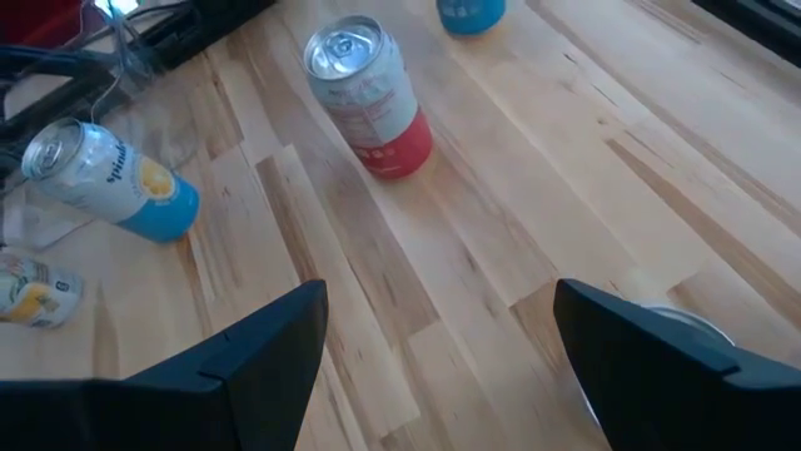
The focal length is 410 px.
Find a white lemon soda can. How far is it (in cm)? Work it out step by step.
Location: (40, 288)
Endpoints: (31, 326), (42, 264)
Apparent size = √((42 − 31)² + (326 − 264)²) = 63 px
Real size ≈ 5.7 cm
Depth = focal length × real size ÷ apparent size = 410 × 5.7 ÷ 63 = 37.1 cm
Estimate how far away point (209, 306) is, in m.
0.356
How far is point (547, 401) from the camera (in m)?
0.257
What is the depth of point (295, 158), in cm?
39.7
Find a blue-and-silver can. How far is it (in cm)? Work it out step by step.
Location: (463, 20)
Endpoints: (441, 17), (499, 17)
Apparent size = 499 − 441 = 58 px
Real size ≈ 5.5 cm
Depth = focal length × real size ÷ apparent size = 410 × 5.5 ÷ 58 = 38.9 cm
